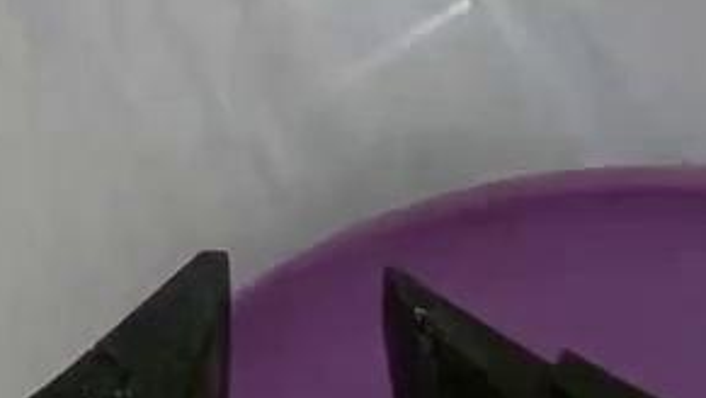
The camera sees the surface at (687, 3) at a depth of 0.141 metres.
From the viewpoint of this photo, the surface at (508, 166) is 0.144 metres away.
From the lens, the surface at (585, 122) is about 0.143 metres away.
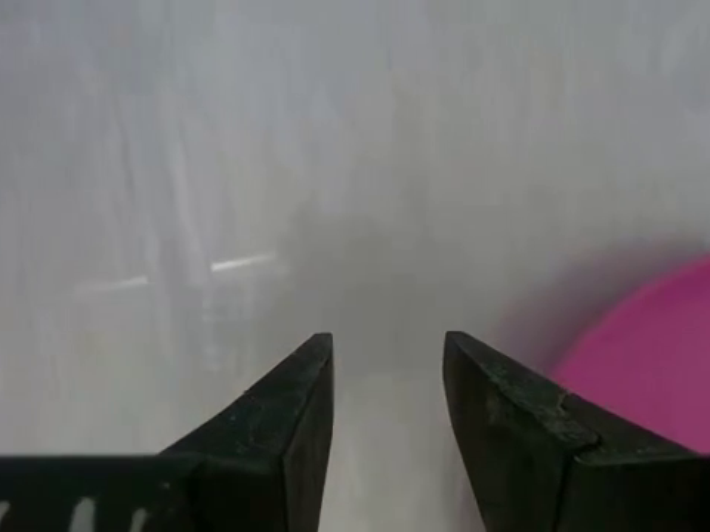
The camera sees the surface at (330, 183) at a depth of 0.170 metres.
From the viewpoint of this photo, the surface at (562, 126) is 0.177 metres away.
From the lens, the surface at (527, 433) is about 0.066 metres away.
